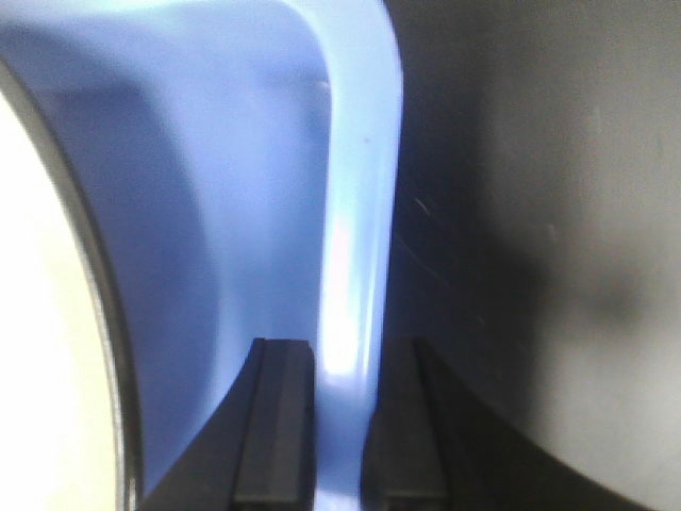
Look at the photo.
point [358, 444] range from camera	0.095 m
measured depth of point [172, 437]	0.160 m
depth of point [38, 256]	0.116 m
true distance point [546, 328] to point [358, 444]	0.088 m
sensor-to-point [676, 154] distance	0.143 m
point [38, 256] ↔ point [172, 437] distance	0.073 m
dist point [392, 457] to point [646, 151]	0.118 m
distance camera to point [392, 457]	0.074 m
